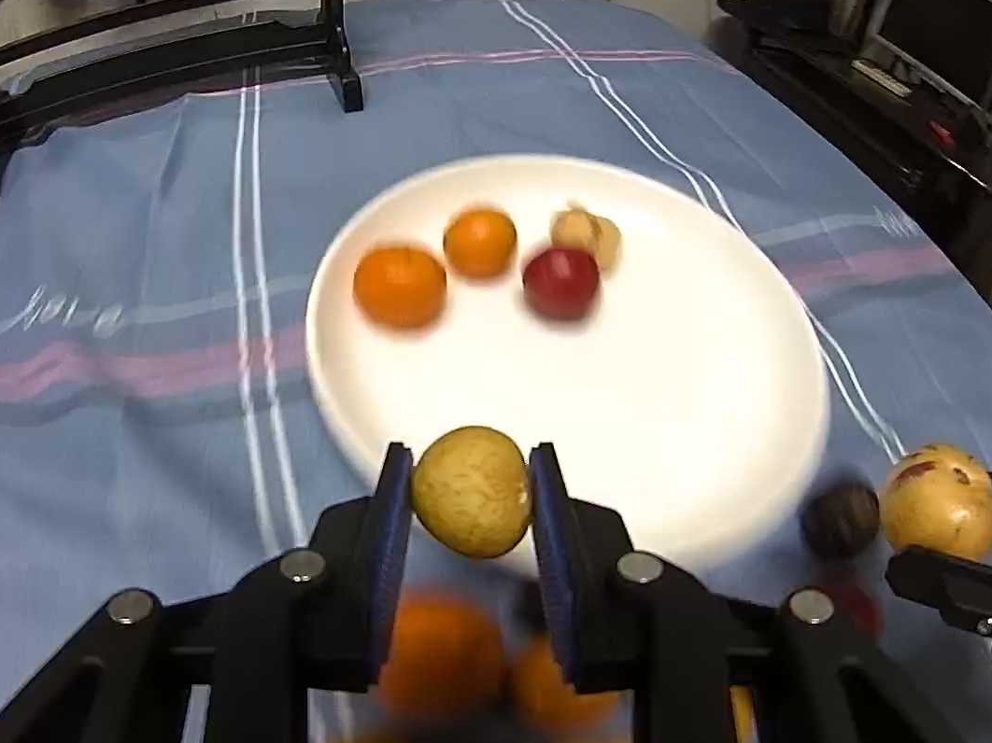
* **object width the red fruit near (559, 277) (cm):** 4
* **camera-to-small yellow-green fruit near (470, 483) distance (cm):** 11
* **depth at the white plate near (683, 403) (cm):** 27
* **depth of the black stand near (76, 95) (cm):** 40
